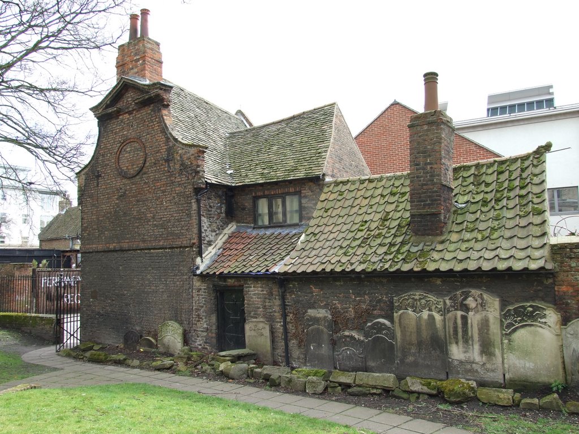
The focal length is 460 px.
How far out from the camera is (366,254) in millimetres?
9977

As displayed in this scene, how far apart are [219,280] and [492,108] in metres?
24.3

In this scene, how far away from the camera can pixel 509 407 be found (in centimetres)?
770

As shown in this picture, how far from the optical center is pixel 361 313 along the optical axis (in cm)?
991

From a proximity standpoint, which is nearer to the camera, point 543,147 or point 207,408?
point 207,408

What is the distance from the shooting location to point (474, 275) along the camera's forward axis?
339 inches

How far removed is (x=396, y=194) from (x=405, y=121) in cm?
1075

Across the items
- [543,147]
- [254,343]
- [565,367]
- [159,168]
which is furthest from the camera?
[159,168]

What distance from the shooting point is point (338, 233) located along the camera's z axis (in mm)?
11078

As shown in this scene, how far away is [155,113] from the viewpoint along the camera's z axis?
47.5 ft

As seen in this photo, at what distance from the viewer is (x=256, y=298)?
11.8 metres

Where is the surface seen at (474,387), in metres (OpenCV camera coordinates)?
(3.25, 3.00, 8.05)

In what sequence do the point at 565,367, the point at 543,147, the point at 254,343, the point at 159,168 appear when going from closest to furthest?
the point at 565,367
the point at 543,147
the point at 254,343
the point at 159,168

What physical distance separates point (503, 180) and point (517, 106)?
22094 millimetres

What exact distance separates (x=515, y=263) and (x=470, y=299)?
1114 mm

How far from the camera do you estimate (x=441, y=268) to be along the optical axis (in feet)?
28.5

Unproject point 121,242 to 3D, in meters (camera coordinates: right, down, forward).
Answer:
(-5.52, 0.83, 15.02)

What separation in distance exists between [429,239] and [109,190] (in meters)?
11.0

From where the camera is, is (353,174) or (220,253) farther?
(353,174)

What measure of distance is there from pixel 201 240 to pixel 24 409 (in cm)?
635

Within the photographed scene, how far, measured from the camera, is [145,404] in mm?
8281

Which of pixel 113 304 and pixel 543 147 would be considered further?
pixel 113 304

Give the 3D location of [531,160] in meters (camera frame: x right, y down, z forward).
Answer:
(5.23, -1.23, 9.90)
